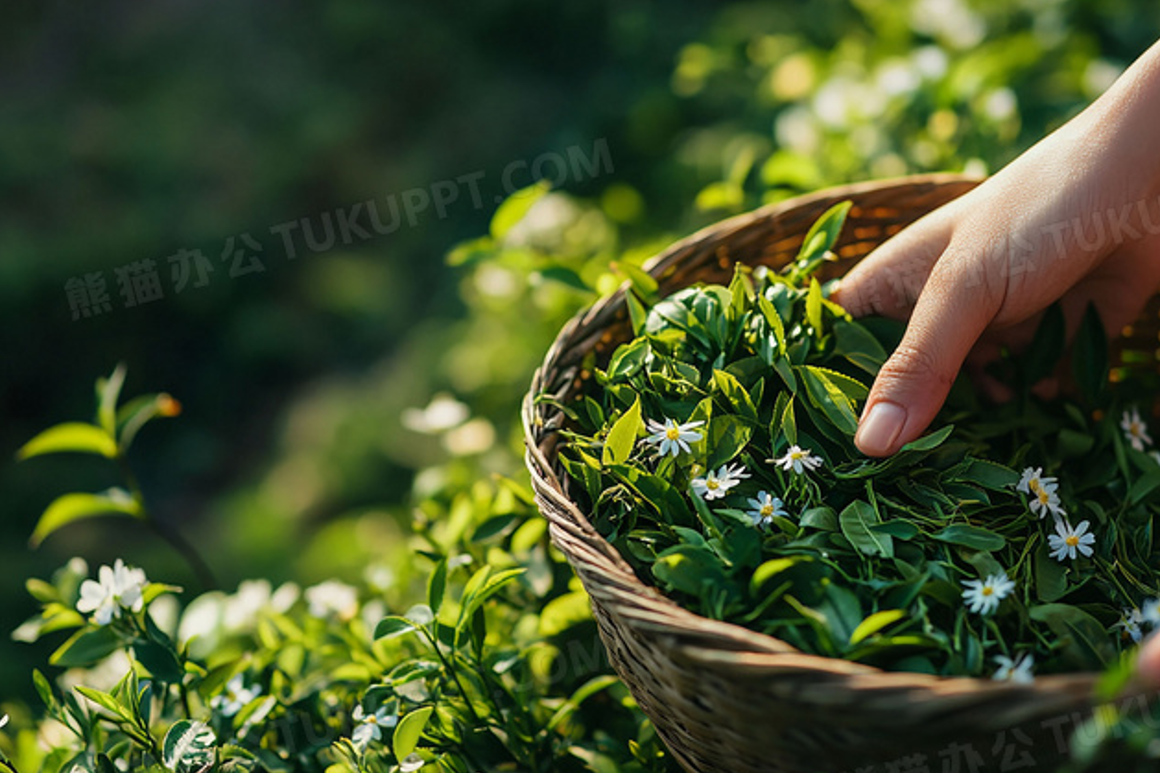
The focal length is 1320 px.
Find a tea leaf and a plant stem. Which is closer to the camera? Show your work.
Tea leaf: pixel (71, 441), depth ≈ 43.8 cm
Plant stem: pixel (168, 532), depth ≈ 50.5 cm
Depths: 43.8 < 50.5
Closer: tea leaf
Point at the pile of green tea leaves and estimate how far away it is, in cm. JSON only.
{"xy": [910, 519], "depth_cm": 36.1}
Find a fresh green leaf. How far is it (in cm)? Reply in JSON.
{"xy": [82, 511], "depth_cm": 44.3}
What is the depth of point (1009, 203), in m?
0.399
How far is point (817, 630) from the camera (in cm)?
32.4
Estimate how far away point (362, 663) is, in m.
0.421
